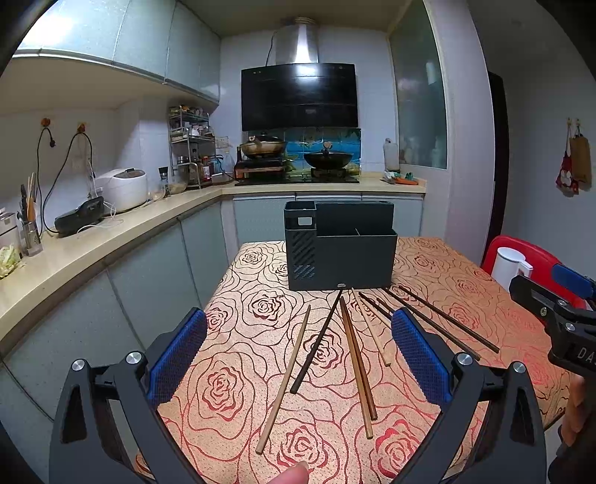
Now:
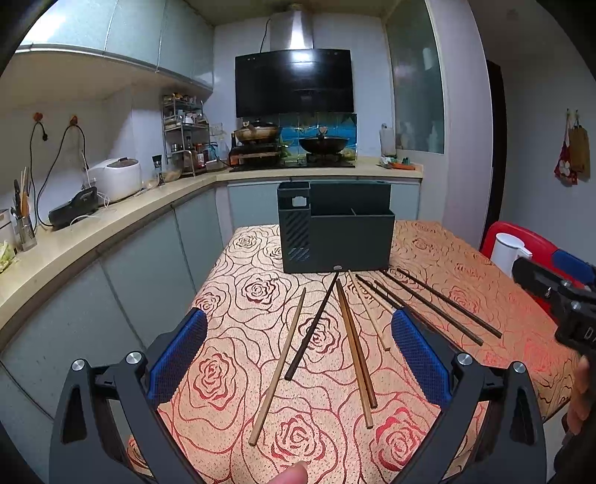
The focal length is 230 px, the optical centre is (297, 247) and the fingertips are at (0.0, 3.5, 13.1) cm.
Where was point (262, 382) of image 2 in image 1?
[268, 395]
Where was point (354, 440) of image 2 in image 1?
[354, 450]
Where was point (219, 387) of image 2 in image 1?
[227, 399]
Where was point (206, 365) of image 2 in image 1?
[214, 378]
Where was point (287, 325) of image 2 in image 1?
[292, 341]
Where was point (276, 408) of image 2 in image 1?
[281, 419]
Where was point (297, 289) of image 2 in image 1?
[302, 306]
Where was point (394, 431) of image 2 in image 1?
[392, 441]
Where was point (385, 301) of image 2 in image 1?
[386, 318]
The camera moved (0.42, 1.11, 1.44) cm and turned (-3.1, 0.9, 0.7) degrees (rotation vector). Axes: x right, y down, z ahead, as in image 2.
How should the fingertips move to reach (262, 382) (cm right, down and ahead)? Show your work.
In image 1: (268, 395)
Lens distortion: too large to triangulate
Estimated depth ≈ 22.7 cm
Right of the camera ≈ -4.0 cm
Down from the camera ≈ 15.4 cm
From the fingertips = (right, down, depth) - fingertips = (-4.0, 15.4, 22.7) - (0.0, 3.5, 13.1) = (-4.0, 11.9, 9.6) cm
If I closed now, would that point be between the fingertips? no
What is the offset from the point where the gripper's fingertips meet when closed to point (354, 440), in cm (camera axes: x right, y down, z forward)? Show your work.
In image 1: (354, 450)
Lens distortion: too large to triangulate
Estimated depth ≈ 15.4 cm
Right of the camera ≈ 5.4 cm
Down from the camera ≈ 18.3 cm
From the fingertips = (right, down, depth) - fingertips = (5.4, 18.3, 15.4) - (0.0, 3.5, 13.1) = (5.4, 14.8, 2.3) cm
If I closed now, would that point be between the fingertips? no
